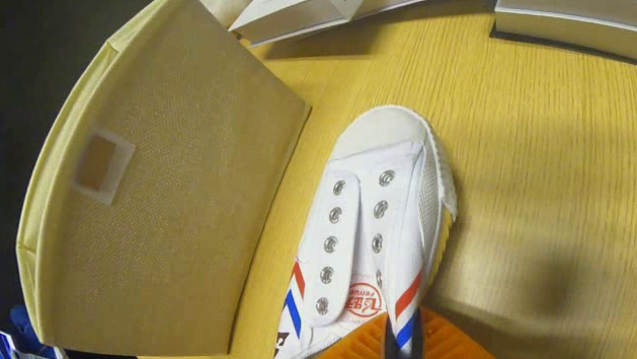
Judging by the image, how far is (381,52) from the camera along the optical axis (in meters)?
0.289

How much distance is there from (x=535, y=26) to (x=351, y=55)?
0.178 metres

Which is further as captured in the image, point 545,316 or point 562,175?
point 562,175

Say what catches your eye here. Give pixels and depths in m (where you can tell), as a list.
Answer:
- wooden table (557,136): 0.170 m
- white canvas shoe (375,197)
- beige fabric storage box (162,197): 0.189 m

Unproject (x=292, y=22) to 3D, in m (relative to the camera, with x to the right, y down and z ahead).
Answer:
(-0.031, -0.153, 0.259)

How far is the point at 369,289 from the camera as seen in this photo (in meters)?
0.143

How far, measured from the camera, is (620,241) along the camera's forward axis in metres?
0.124

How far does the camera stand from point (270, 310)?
244 millimetres

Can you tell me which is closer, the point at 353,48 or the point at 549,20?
the point at 549,20

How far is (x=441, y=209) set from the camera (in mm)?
138

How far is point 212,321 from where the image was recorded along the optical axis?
232mm

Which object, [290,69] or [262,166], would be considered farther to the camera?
[290,69]

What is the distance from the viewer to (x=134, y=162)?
170mm

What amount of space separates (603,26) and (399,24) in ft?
0.647

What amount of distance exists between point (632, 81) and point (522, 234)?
0.156 m

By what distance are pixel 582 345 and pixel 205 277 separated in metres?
0.246

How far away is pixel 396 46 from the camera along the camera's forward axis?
0.922 ft

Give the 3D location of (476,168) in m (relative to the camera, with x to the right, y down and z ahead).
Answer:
(0.100, -0.008, 0.195)
